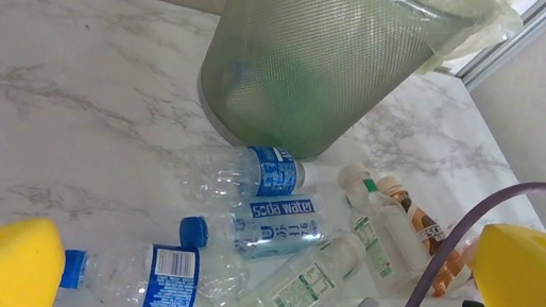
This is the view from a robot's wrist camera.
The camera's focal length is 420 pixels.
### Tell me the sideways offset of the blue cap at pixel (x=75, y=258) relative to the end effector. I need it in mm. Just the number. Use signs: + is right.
-160

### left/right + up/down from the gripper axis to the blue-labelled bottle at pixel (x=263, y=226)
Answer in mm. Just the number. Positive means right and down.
-5, 229

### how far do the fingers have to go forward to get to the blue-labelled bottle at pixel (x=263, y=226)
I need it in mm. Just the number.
236

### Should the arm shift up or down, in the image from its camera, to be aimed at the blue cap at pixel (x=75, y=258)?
down

